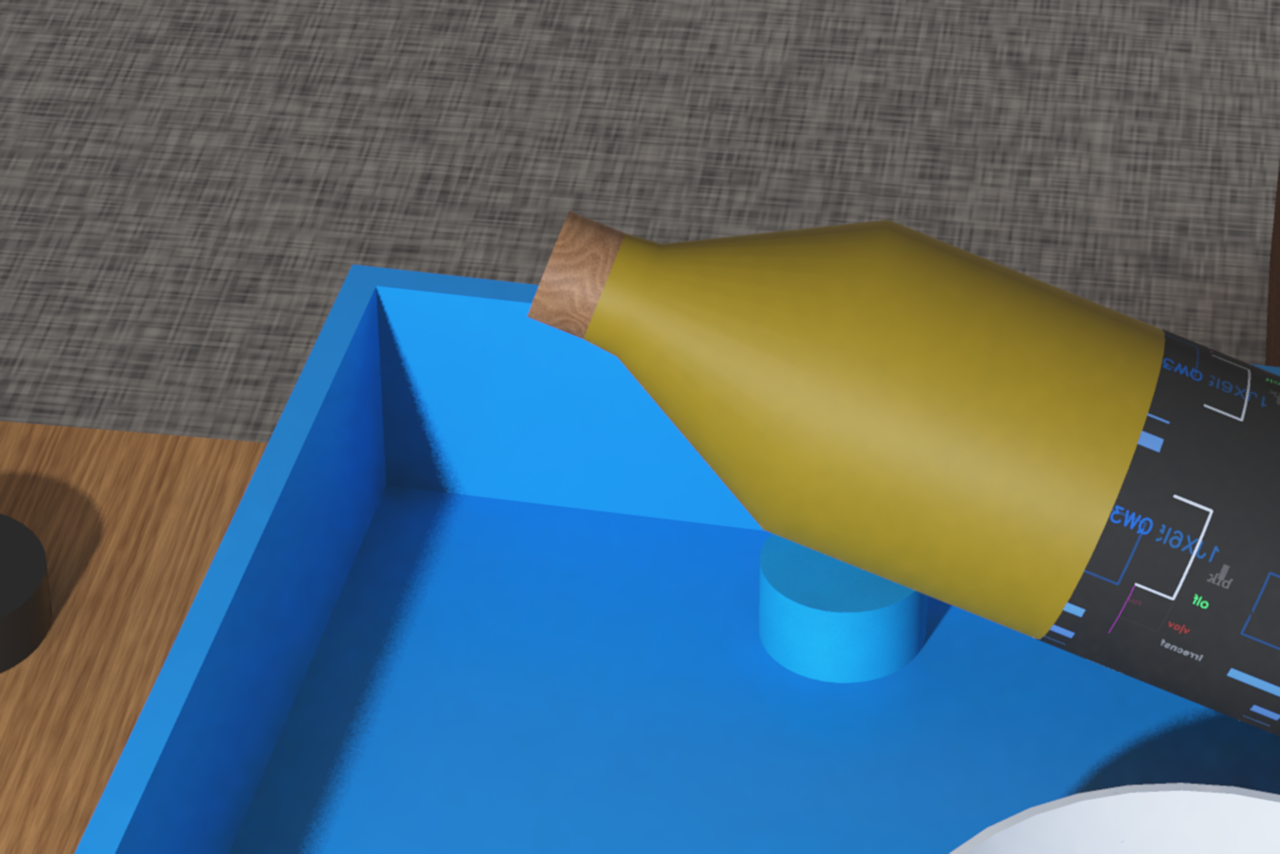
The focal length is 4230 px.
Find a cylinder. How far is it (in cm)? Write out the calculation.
Position in the image: (835, 616)
Edge pixels: (759, 593), (915, 655)
Apparent size = sqrt((915 - 759)^2 + (655 - 593)^2) = 168 px
Physical size: about 4.8 cm
Distance = focal length * physical size / apparent size = 4230 * 4.8 / 168 = 120.9 cm
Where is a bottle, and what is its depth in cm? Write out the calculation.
Position in the image: (964, 436)
Edge pixels: (882, 576), (1006, 267)
Apparent size = sqrt((1006 - 882)^2 + (576 - 267)^2) = 333 px
Physical size: about 8.6 cm
Distance = focal length * physical size / apparent size = 4230 * 8.6 / 333 = 109.2 cm
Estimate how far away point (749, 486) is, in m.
1.092
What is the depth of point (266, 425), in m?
2.892
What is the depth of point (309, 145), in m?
3.184
